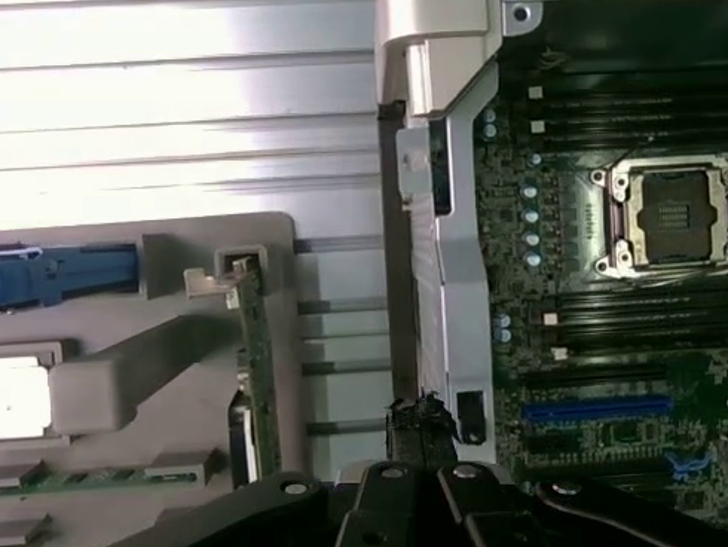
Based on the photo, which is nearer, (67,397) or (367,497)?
(367,497)

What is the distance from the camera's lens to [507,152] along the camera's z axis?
0.35m

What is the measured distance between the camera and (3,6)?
372 mm

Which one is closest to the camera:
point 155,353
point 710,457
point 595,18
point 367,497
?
point 367,497

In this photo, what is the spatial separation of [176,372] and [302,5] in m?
0.24

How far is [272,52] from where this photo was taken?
369 millimetres

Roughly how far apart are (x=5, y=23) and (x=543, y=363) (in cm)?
40.2

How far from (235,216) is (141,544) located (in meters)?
0.30

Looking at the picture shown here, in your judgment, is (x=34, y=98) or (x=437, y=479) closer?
(x=437, y=479)

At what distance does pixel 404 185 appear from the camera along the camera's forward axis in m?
0.22

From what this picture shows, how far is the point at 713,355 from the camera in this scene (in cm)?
35.9

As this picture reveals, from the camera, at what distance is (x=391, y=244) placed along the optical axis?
0.36m

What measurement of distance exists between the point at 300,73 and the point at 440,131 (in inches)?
7.07

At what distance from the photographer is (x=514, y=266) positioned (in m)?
0.36

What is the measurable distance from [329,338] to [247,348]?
94mm

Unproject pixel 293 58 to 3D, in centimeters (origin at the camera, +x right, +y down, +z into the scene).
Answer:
(-4.5, -13.7, 36.9)

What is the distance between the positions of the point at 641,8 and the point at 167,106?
28.1 cm

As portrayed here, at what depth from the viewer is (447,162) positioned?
222 millimetres

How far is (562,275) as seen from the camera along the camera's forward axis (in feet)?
1.17

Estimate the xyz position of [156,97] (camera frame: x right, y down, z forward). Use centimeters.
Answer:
(-13.2, -11.2, 37.3)

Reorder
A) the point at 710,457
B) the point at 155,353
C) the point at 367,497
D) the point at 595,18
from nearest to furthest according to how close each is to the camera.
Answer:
the point at 367,497 < the point at 595,18 < the point at 155,353 < the point at 710,457

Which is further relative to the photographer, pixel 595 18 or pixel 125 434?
pixel 125 434

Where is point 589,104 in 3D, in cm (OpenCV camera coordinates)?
(13.7, -10.3, 34.5)
